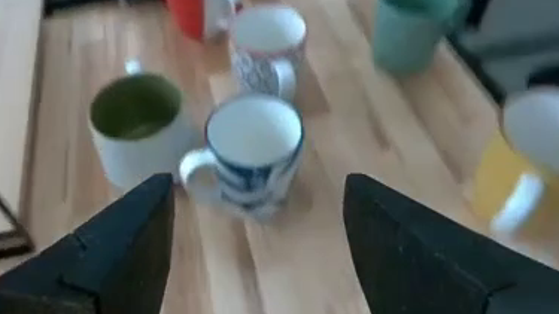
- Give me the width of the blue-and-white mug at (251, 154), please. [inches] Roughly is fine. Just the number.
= 3
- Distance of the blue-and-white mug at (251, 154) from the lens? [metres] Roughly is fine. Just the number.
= 0.42
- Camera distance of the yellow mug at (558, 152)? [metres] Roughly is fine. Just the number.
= 0.40
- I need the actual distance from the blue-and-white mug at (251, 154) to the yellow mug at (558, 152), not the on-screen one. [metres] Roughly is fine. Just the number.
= 0.26
